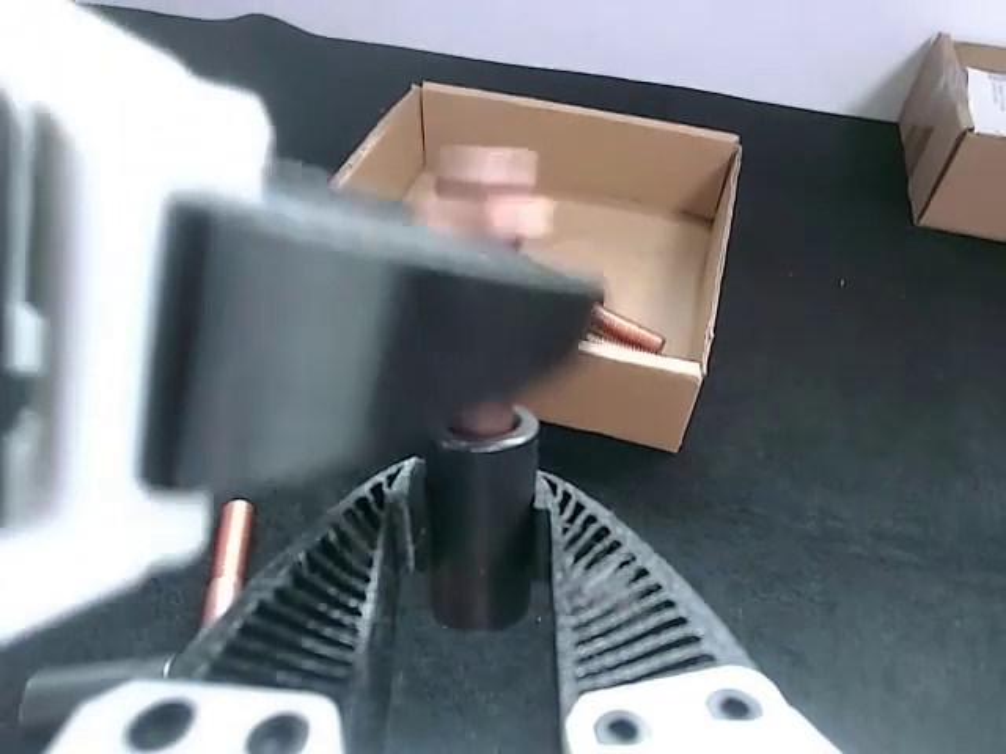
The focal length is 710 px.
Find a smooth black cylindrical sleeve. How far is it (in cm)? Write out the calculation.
Position in the image: (480, 550)
Opposite edges: (429, 515), (533, 518)
Span in pixels = √((533 - 429)² + (518 - 515)²) = 104 px
Physical span ≈ 1.7 cm
Depth = focal length × physical span / span in pixels = 710 × 1.7 / 104 = 11.6 cm
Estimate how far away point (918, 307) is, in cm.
29.0
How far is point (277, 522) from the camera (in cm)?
22.4
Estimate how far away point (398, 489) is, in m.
0.118
